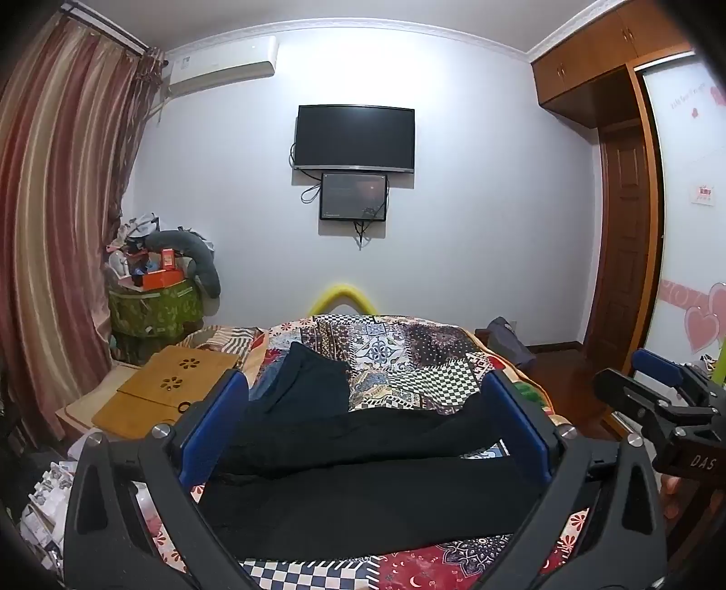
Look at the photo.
**Question:** For this image, determine the depth of pixel (596,220).
**Answer:** 1.75 metres.

**Question:** What's the depth to pixel (284,170)?
**Answer:** 1.60 metres.

**Question:** How far is pixel (523,105) from pixel (284,170)?
**Answer:** 1.86 metres.

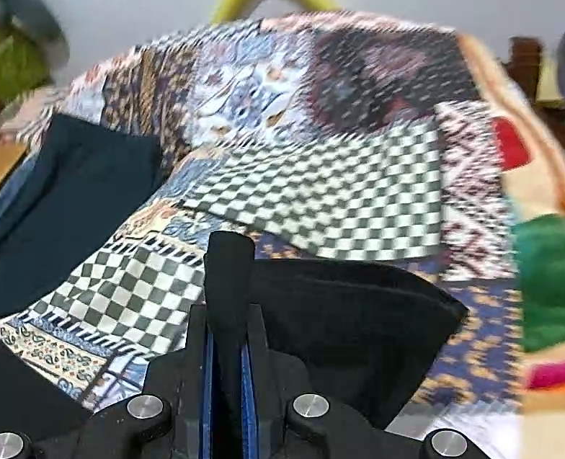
**Question:** For this image, determine the depth of pixel (334,164).
**Answer:** 0.54 metres.

**Question:** What's the depth to pixel (247,333)?
**Answer:** 0.11 metres.

**Question:** How far is pixel (298,247) from pixel (334,164)?
**Answer:** 0.14 metres.

